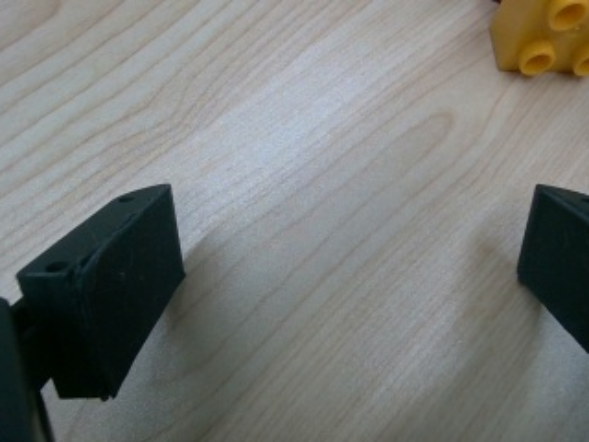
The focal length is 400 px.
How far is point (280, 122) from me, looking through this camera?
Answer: approx. 4.6in
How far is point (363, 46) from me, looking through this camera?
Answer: approx. 5.0in
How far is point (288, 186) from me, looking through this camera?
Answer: approx. 4.3in
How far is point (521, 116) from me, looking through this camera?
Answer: approx. 4.5in
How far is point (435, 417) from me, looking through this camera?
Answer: approx. 3.3in
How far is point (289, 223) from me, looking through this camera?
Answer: approx. 4.1in
